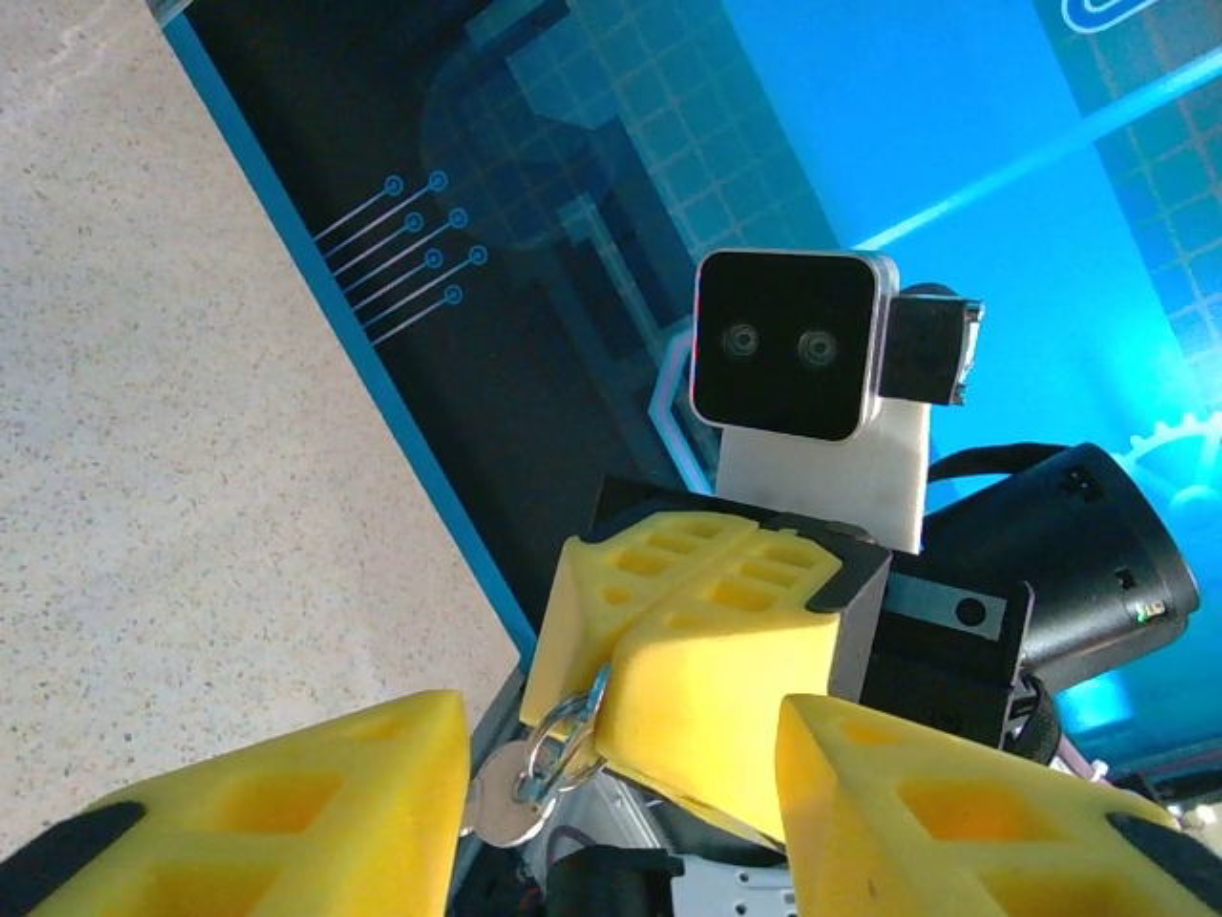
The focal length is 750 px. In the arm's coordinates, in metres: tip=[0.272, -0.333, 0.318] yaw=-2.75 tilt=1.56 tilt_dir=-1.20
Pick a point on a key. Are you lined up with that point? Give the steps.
Key: at (499, 816)
Where the gripper would land, going straight down: (590, 743)
Gap right in the image ≈ 0.005 m, ignoring height (the point only appears left of the landing spot because of the viewpoint)
Gap up in the image ≈ -0.001 m
Image right, in the arm's axes = (cos(yaw), sin(yaw)) = (cos(-2.75), sin(-2.75)) = (-0.924, -0.382)
Image up, in the arm's axes = (-sin(yaw), cos(yaw)) = (0.382, -0.924)
Move = gap right · image right + gap up · image up = 0.005 · (-0.924, -0.382) + (-0.001) · (0.382, -0.924) = (-0.005, -0.001) m
Target = tip + move = (0.272, -0.333) + (-0.005, -0.001) = (0.267, -0.334) m
Distance to move = √((-0.005)² + (-0.001)²) = 0.005 m
Lined up (within 0.02 m)? 0.005 < 0.02, so yes
